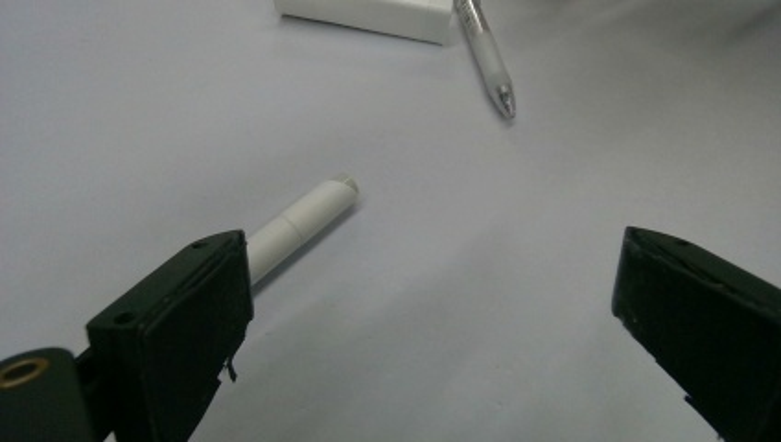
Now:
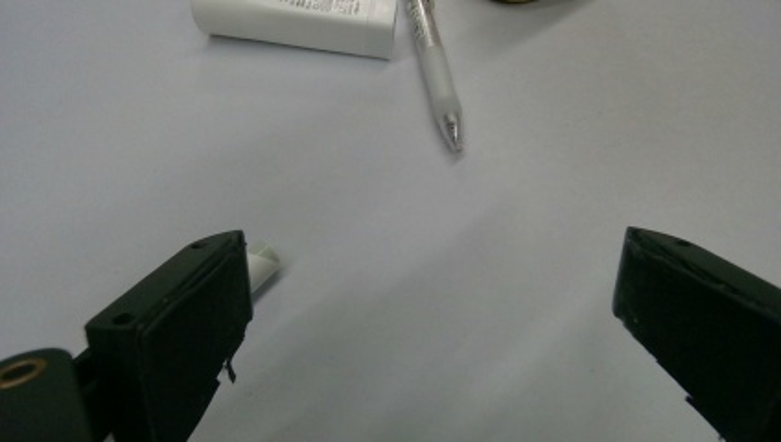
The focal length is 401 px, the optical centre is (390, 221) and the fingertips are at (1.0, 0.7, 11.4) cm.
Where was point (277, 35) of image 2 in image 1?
[343, 17]
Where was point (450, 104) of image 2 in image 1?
[501, 78]
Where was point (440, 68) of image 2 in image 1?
[490, 48]
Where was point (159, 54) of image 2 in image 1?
[235, 28]
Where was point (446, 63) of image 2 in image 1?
[495, 43]
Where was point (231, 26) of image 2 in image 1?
[304, 6]
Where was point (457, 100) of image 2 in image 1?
[507, 75]
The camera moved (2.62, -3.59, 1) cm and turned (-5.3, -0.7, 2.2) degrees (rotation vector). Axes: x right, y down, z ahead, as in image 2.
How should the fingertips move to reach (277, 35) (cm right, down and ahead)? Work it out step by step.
In image 1: (343, 17)
Lens distortion: small
Corrected for the turn = (343, 17) rotated by (5.3, 0.7, -2.2) degrees = (337, -30)
Disparity in y = -30 - 35 = -65 px
Pixels from centre = -30 - 221 = -251 px
Depth = (focal length * move down - pixels from centre * move ahead) / disparity = (401 * (-3.59) - (-251) * 1) / (-65) = (-1439.59 - (-251)) / (-65) = -1188.59 / (-65) = 18.3 cm
Right of the camera = (x - centre x) * depth / focal length = (277 - 390) * 18.3 / 401 = -5.2 cm
Down from the camera = (y - centre y) * depth / focal length = (35 - 221) * 18.3 / 401 = -8.5 cm
Offset = (right, down, depth) - fingertips = (-5.2, -8.5, 18.3) - (1.0, 0.7, 11.4) = (-6.2, -9.2, 6.9) cm
Is that point where the fingertips would close? no
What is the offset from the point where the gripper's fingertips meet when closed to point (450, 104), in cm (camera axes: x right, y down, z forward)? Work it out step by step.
In image 1: (501, 78)
Lens distortion: small
Corrected for the turn = (501, 78) rotated by (5.3, 0.7, -2.2) degrees = (504, 30)
Disparity in y = 30 - 104 = -74 px
Pixels from centre = 30 - 221 = -191 px
Depth = (focal length * move down - pixels from centre * move ahead) / disparity = (401 * (-3.59) - (-191) * 1) / (-74) = (-1439.59 - (-191)) / (-74) = -1248.59 / (-74) = 16.9 cm
Right of the camera = (x - centre x) * depth / focal length = (450 - 390) * 16.9 / 401 = 2.5 cm
Down from the camera = (y - centre y) * depth / focal length = (104 - 221) * 16.9 / 401 = -4.9 cm
Offset = (right, down, depth) - fingertips = (2.5, -4.9, 16.9) - (1.0, 0.7, 11.4) = (1.5, -5.6, 5.5) cm
Is that point where the fingertips would close? no
